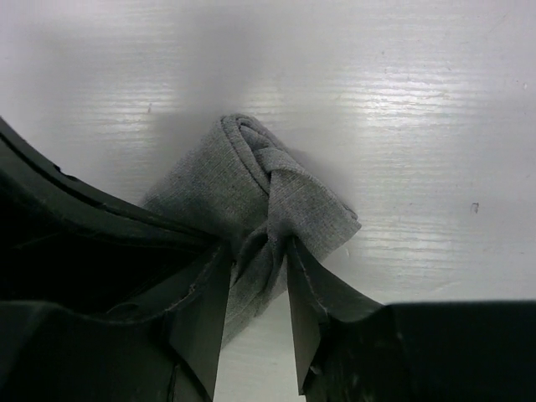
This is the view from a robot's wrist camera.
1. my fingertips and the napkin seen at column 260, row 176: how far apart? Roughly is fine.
3 centimeters
